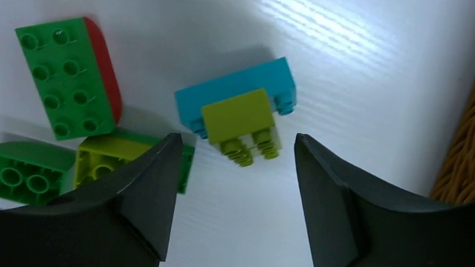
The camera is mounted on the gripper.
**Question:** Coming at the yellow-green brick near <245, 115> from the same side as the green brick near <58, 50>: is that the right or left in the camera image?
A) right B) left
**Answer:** B

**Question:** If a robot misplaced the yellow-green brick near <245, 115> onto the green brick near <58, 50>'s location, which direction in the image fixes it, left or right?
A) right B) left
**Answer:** A

